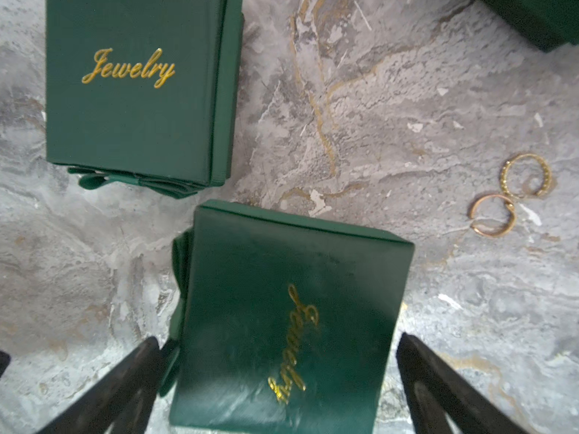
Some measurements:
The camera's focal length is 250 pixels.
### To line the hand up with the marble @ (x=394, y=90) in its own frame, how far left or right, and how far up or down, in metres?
In the tool frame, pointing the fingers straight at the marble @ (x=394, y=90) calls for a shift of 0.06 metres to the right and 0.08 metres up.

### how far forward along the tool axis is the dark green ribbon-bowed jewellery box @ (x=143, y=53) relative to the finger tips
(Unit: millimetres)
Still 61 millimetres.

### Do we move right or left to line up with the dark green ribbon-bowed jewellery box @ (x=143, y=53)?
Hmm, left.

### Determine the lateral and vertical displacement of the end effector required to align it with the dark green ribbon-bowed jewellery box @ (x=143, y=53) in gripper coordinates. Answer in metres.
Go 0.06 metres to the left and 0.10 metres up.

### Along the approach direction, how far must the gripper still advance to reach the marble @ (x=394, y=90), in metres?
Looks like 0.08 metres.

